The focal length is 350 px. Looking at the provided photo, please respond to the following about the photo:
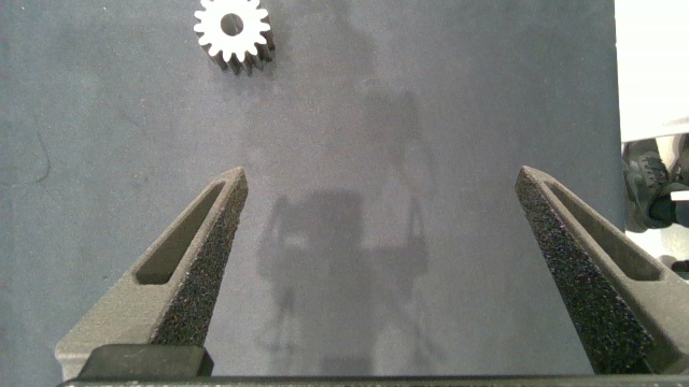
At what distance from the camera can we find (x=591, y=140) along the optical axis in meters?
0.29

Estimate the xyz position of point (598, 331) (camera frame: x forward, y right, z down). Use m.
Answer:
(0.083, 0.060, 0.033)

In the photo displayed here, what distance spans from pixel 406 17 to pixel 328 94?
0.291 ft

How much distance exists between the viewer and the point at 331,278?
0.27m

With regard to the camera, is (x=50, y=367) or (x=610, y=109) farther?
(x=610, y=109)

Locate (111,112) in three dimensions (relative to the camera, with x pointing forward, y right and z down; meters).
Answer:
(0.254, -0.175, -0.060)

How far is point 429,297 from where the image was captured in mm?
280

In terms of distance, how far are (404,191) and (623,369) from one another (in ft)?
0.68

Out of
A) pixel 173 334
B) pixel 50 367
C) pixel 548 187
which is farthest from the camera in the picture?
pixel 50 367

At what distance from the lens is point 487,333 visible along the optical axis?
0.932 feet

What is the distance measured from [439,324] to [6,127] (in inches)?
13.87

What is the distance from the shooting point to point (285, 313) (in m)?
0.27

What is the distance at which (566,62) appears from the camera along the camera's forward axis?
0.29 m

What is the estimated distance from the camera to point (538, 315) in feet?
0.95

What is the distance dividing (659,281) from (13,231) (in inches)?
13.87

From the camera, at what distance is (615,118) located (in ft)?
0.97

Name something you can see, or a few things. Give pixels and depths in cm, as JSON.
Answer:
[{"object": "larger gear", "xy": [233, 31], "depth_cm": 24.9}]

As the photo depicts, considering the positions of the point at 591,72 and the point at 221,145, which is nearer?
the point at 221,145
